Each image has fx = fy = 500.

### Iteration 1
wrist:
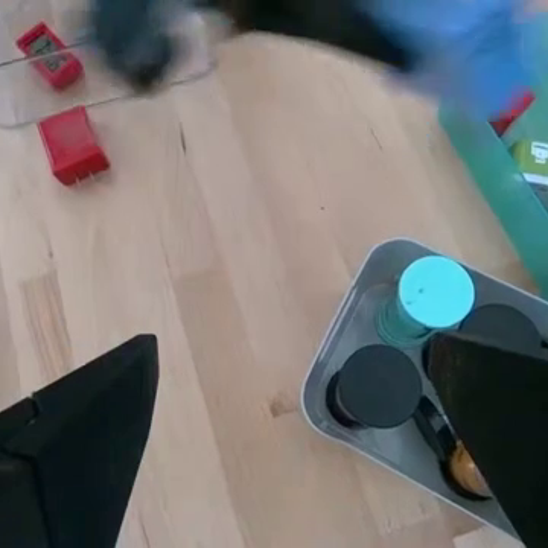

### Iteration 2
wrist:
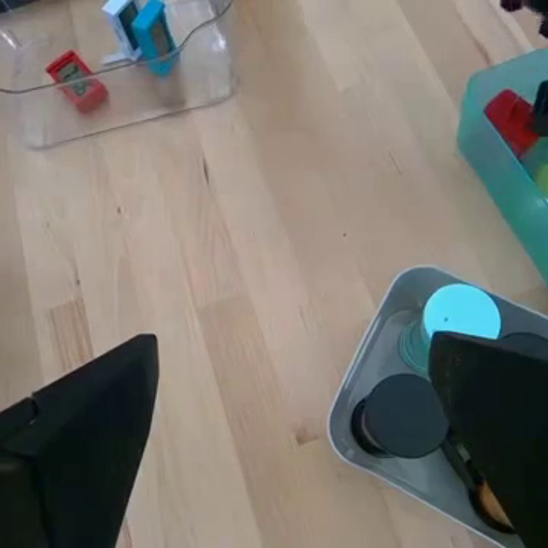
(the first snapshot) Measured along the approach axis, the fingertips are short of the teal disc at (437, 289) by one hundred seventy-six millimetres.
